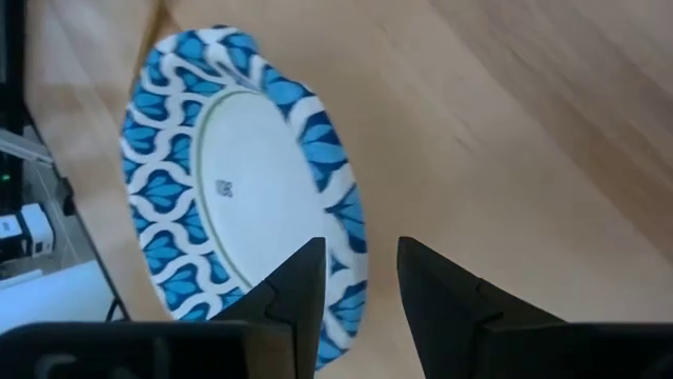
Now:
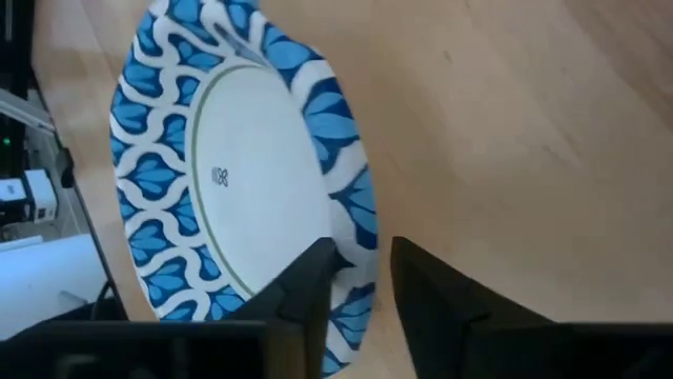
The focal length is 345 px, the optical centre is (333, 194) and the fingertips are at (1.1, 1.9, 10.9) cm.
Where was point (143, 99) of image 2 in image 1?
[151, 122]
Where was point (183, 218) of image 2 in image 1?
[192, 228]
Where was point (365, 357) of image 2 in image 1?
[361, 343]
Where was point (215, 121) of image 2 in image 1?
[217, 140]
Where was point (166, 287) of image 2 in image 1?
[181, 292]
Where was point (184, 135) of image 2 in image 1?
[189, 152]
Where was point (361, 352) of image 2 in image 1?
[357, 338]
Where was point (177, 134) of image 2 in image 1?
[182, 151]
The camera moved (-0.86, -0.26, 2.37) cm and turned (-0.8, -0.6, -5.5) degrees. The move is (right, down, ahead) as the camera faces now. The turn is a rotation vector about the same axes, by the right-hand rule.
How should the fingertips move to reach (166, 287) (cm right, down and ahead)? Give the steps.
In image 1: (181, 292)
Lens distortion: small
With the camera's turn undone = (181, 292) rotated by (0.8, 0.6, 5.5) degrees = (177, 272)
Disparity in y = 272 - 287 = -15 px
Pixels from centre = 272 - 194 = 78 px
Depth = (focal length * move down - pixels from centre * move ahead) / disparity = (345 * (-0.26) - 78 * 2.37) / (-15) = (-89.7 - 184.86) / (-15) = -274.56 / (-15) = 18.3 cm
Right of the camera = (x - centre x) * depth / focal length = (166 - 333) * 18.3 / 345 = -8.9 cm
Down from the camera = (y - centre y) * depth / focal length = (287 - 194) * 18.3 / 345 = 4.9 cm
Offset = (right, down, depth) - fingertips = (-8.9, 4.9, 18.3) - (1.1, 1.9, 10.9) = (-10.0, 3.0, 7.4) cm
Between the fingers? no
